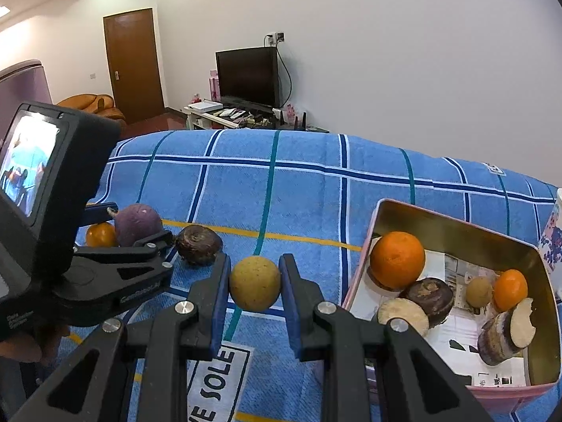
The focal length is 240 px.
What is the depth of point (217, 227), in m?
0.241
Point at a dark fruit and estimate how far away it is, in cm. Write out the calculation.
Pixel: (198, 244)
Edges: (186, 262), (208, 228)
Size in the image = √((208 - 186)² + (262 - 228)²) = 40 px
Physical size ≈ 3.6 cm
Distance from the camera = focal length × physical size / size in the image = 240 × 3.6 / 40 = 21.6 cm
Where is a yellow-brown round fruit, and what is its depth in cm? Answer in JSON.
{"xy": [255, 278], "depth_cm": 10.3}
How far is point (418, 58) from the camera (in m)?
0.810
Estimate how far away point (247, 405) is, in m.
0.104
